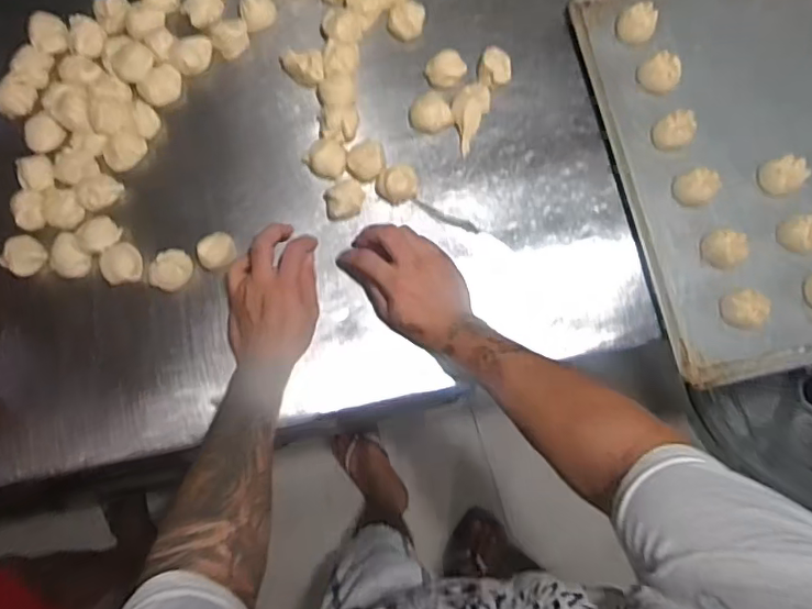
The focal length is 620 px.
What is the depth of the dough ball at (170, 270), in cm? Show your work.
Edges: (147, 270), (194, 270)
Actual size ≈ 5.2 cm
Size in the image = 194 - 147 = 47 px
Depth = focal length × actual size / size in the image = 620 × 5.2 / 47 = 68.6 cm
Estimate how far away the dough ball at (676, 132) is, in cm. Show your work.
Edges: (651, 130), (696, 130)
Actual size ≈ 5.1 cm
Size in the image = 696 - 651 = 45 px
Depth = focal length × actual size / size in the image = 620 × 5.1 / 45 = 70.3 cm
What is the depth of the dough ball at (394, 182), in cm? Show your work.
Edges: (374, 184), (418, 184)
Actual size ≈ 5.0 cm
Size in the image = 418 - 374 = 44 px
Depth = focal length × actual size / size in the image = 620 × 5.0 / 44 = 70.5 cm
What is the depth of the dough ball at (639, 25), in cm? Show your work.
Edges: (615, 22), (657, 22)
Actual size ≈ 4.8 cm
Size in the image = 657 - 615 = 42 px
Depth = focal length × actual size / size in the image = 620 × 4.8 / 42 = 70.9 cm
